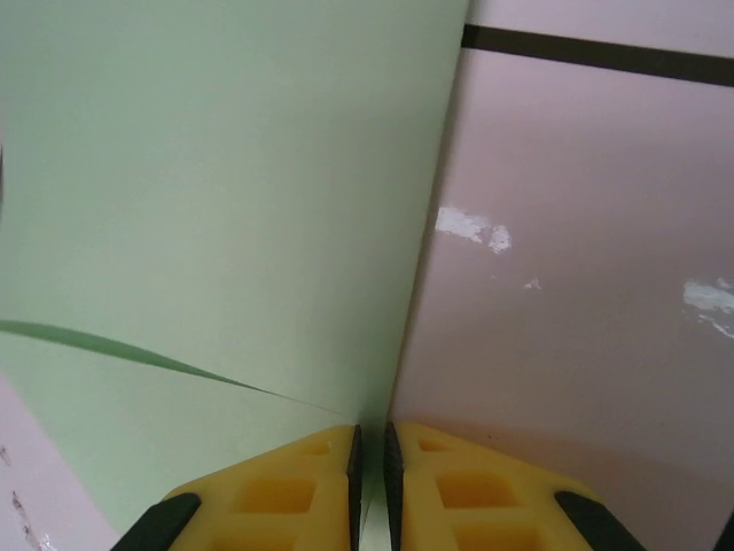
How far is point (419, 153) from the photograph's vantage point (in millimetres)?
86

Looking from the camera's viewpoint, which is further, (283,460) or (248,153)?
(248,153)

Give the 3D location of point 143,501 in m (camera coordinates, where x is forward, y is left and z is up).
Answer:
(0.127, 0.063, -0.062)

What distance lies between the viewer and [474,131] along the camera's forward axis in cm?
8.2

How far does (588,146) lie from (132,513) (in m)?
0.148

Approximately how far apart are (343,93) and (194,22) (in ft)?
0.143

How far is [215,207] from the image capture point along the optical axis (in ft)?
0.348

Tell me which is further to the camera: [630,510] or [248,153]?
[248,153]

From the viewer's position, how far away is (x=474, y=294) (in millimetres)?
85

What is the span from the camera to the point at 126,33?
0.372ft

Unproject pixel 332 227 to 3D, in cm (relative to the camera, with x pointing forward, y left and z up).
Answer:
(9.4, 0.7, 1.1)

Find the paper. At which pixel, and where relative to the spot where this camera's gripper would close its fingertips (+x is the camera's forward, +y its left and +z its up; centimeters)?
(219, 195), offset (1.2, 3.6, 5.4)

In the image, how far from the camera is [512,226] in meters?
0.081

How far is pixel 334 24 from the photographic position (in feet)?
0.292

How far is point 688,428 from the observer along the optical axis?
73 millimetres

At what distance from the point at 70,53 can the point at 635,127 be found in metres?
0.139

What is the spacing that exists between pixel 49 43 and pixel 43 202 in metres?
0.044
